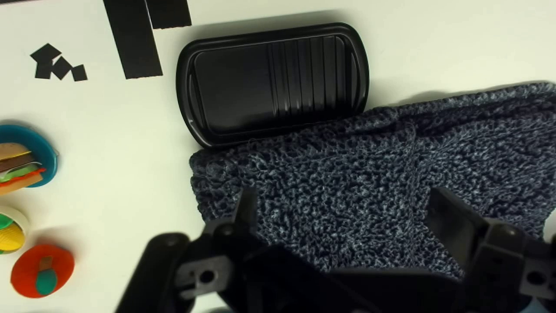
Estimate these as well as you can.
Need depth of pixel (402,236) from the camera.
The camera is 19.8 in from pixel (402,236).
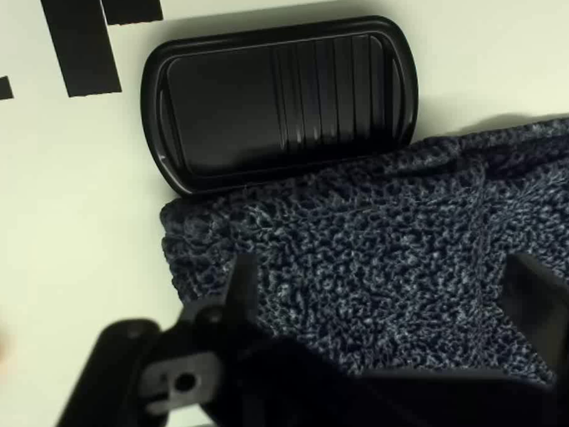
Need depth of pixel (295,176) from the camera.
The camera is 18.8 in from pixel (295,176).
